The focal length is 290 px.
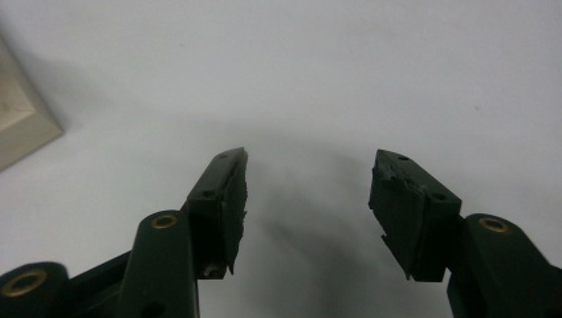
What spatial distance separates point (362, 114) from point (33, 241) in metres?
0.160

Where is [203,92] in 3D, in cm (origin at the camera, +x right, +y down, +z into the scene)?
(-4.2, -3.6, 15.7)

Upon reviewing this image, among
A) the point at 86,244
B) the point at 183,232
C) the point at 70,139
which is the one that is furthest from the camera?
the point at 70,139

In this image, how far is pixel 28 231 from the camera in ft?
0.407

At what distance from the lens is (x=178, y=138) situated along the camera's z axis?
0.144m

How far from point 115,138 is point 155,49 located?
0.207 feet

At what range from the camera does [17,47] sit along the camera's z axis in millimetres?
178

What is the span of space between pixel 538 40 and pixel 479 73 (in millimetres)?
48

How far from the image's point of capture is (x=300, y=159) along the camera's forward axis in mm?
136

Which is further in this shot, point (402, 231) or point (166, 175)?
point (166, 175)

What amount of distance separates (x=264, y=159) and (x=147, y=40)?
4.44 inches

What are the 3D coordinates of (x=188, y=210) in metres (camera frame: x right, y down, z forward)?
(-0.023, 0.013, 0.072)

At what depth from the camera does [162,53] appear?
17.2cm

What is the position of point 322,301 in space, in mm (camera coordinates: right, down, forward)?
(16, 54, 108)

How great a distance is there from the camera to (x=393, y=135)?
0.461 feet

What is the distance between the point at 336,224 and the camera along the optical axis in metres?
0.121

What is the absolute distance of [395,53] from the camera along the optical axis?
6.53 inches

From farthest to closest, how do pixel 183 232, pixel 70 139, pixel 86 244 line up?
pixel 70 139, pixel 86 244, pixel 183 232

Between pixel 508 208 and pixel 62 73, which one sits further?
pixel 62 73

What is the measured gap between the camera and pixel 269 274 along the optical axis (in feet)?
0.369

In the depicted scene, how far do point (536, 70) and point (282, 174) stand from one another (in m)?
0.152

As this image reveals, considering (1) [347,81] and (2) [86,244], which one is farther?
(1) [347,81]

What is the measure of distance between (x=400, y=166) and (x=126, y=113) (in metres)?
0.137
